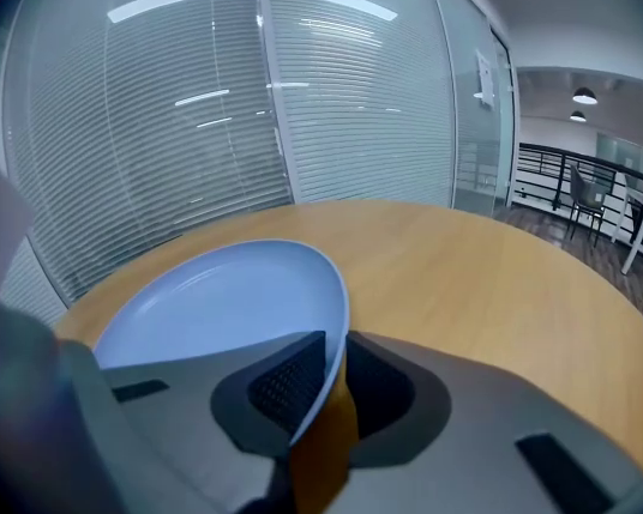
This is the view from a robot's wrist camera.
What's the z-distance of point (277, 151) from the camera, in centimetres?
56.2 centimetres
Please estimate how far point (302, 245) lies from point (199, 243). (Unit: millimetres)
356 millimetres
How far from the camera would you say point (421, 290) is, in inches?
6.2 inches
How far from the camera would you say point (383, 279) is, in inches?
7.2 inches
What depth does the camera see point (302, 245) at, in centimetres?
17.2 centimetres
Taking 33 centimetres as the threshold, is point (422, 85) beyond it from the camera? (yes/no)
yes
